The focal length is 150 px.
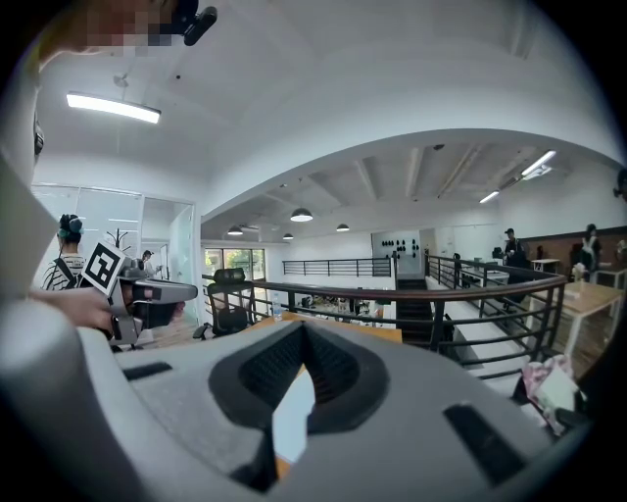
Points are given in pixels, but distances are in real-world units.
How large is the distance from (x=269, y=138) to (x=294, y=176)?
69.5 cm

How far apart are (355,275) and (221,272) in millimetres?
6326

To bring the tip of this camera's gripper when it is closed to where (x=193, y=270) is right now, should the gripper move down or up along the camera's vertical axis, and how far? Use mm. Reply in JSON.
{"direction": "down", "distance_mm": 308}

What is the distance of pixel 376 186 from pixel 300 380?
5.92 m

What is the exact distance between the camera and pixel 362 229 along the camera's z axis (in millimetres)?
6524

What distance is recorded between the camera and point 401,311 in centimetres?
427.0

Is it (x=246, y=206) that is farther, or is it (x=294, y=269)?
(x=294, y=269)

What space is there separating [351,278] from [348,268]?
0.55m

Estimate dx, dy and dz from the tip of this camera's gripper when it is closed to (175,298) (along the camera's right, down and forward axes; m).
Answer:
(-0.199, 0.023, 0.077)

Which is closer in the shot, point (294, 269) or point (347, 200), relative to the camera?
point (347, 200)

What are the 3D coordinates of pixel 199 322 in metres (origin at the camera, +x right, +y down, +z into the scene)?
(-2.038, 1.368, 2.307)

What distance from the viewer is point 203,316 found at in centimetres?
239.8

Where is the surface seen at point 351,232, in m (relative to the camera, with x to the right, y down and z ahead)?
(2.205, -0.865, 7.064)

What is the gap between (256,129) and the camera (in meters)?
1.76

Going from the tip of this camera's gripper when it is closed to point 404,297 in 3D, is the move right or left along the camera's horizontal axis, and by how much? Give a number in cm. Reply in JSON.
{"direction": "right", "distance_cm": 70.0}

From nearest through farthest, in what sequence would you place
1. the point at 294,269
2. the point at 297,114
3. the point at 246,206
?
the point at 297,114
the point at 246,206
the point at 294,269

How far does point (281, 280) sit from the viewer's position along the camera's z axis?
8.63 meters

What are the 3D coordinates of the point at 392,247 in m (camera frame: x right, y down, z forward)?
(4.311, -0.145, 6.806)

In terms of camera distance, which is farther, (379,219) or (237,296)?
(379,219)

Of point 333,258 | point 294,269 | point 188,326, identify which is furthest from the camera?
point 294,269

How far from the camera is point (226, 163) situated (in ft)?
6.98

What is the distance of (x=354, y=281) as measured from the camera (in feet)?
22.45

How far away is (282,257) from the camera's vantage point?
8.95 metres

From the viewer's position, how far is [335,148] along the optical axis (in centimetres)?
112.7

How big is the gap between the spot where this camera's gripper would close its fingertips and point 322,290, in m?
1.23

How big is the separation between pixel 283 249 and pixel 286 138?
7.69 metres

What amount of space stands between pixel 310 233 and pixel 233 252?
4.00 m
